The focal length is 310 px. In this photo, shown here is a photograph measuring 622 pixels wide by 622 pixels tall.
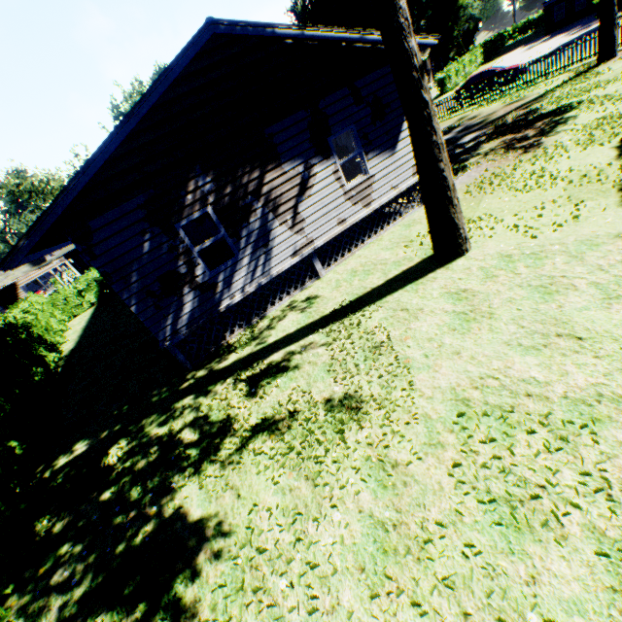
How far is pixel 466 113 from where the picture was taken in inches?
867

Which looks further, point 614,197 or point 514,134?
point 514,134

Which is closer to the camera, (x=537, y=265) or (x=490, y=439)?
(x=490, y=439)

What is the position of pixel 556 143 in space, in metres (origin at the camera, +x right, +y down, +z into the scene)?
(8.44, -5.77, 10.70)

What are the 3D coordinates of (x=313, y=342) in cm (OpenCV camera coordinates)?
(6, 76, 745)

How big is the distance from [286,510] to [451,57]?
6666 centimetres

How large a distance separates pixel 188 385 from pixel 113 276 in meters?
3.33

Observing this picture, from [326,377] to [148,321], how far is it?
16.8 ft

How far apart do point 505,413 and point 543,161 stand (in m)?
9.62

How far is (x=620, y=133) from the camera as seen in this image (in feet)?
29.7

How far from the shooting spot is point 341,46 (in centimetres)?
857

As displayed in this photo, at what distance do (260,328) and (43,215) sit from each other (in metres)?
5.48

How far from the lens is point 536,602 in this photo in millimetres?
2725

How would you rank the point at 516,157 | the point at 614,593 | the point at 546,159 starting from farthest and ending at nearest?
1. the point at 516,157
2. the point at 546,159
3. the point at 614,593

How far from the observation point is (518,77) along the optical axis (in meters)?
20.4

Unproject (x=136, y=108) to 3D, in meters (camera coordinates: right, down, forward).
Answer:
(-3.62, -4.20, 6.45)

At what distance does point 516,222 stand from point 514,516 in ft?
23.0

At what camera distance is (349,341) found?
22.5ft

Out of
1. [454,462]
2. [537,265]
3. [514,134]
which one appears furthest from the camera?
[514,134]

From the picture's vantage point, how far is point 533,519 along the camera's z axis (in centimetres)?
317

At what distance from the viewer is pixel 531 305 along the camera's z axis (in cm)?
543

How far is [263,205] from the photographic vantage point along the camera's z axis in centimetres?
877

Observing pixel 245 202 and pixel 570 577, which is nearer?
pixel 570 577
